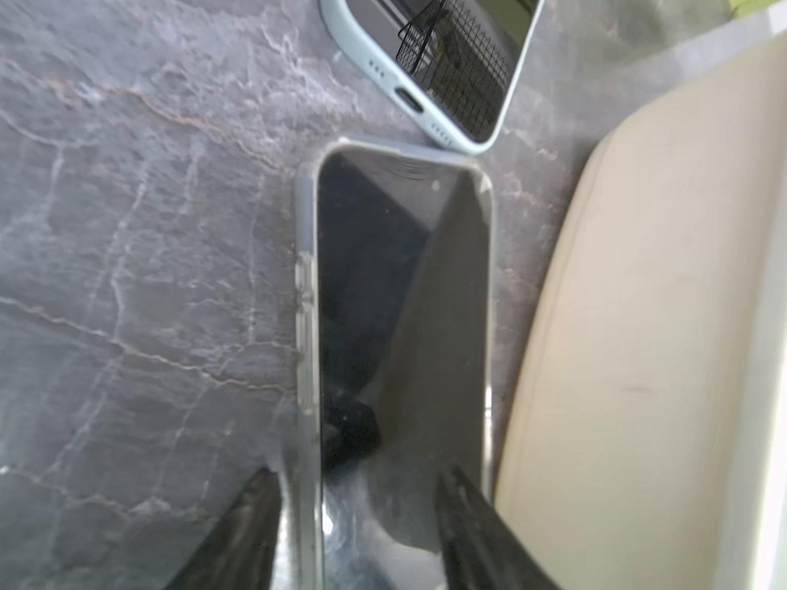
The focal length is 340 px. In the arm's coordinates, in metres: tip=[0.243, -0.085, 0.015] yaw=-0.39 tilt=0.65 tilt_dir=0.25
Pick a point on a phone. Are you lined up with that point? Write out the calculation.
Phone: at (395, 231)
Spot straight below the gripper: (346, 470)
Gap right in the image ≈ 0.018 m
Gap up in the image ≈ 0.066 m
Image right, in the arm's axes = (cos(yaw), sin(yaw)) = (cos(-0.39), sin(-0.39)) = (0.925, -0.380)
Image up, in the arm's axes = (-sin(yaw), cos(yaw)) = (0.380, 0.925)
Move = gap right · image right + gap up · image up = 0.018 · (0.925, -0.380) + 0.066 · (0.380, 0.925) = (0.042, 0.054) m
Goal = tip + move = (0.243, -0.085) + (0.042, 0.054) = (0.285, -0.031) m
Distance to move = √(0.042² + 0.054²) = 0.068 m
Lined up (within 0.02 m)? 0.068 ≥ 0.02, so no
